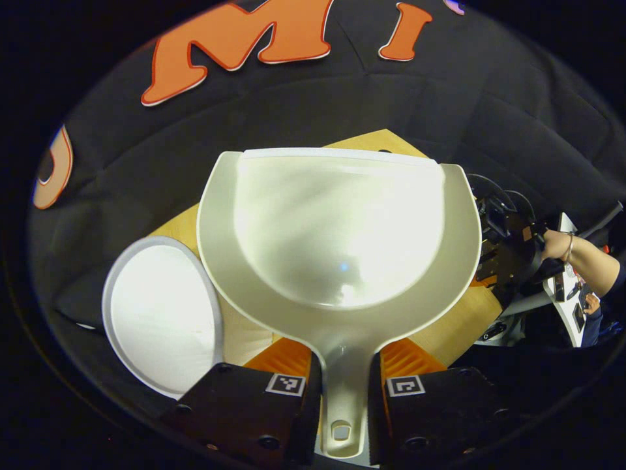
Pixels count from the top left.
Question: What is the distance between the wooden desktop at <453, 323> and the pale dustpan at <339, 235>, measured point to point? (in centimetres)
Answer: I'd say 36.0 centimetres.

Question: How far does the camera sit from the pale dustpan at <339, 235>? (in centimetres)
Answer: Estimated at 15.4 centimetres.

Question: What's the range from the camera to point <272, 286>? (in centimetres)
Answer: It's about 14.9 centimetres away.

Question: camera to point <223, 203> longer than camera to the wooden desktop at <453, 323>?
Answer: nope

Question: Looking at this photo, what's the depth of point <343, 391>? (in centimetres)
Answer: About 7.5 centimetres from the camera.

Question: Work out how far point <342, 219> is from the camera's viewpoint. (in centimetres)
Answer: 15.5 centimetres from the camera.

